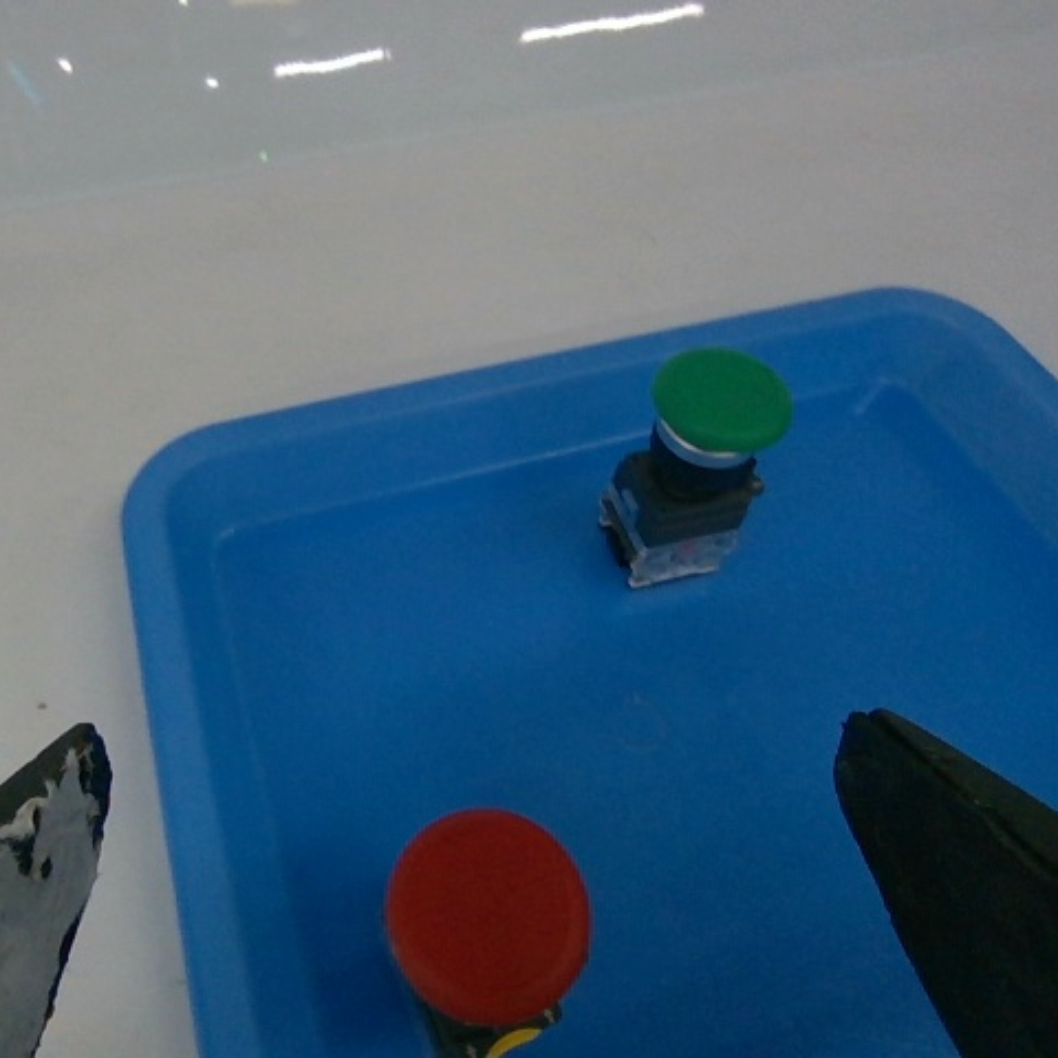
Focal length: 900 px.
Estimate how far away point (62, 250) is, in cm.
40.3
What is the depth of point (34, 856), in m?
0.08
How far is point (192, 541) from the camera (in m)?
0.29
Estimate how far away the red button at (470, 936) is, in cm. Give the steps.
Real size: about 3.7 cm
Opposite edges: (402, 970), (582, 882)
Size in the image = sqrt((582 - 402)^2 + (970 - 882)^2) = 200 px
Distance from the camera = focal length * real size / size in the image = 900 * 3.7 / 200 = 16.6 cm
